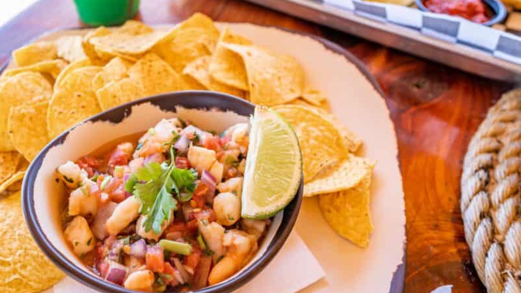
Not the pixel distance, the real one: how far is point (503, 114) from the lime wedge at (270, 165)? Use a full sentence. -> The distance from point (503, 114) to the lime wedge at (270, 165) is 0.188 m.
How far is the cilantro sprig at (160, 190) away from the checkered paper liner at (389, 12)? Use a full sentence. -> The checkered paper liner at (389, 12) lies at a distance from the cilantro sprig at (160, 190) of about 0.243 m.
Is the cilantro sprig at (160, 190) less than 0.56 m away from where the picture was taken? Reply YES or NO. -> YES.
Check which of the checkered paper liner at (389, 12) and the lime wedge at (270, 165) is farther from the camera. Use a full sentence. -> Of the checkered paper liner at (389, 12) and the lime wedge at (270, 165), the camera is farther from the checkered paper liner.
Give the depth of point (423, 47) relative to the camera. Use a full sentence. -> The distance from the camera to point (423, 47) comes out to 0.600 m.
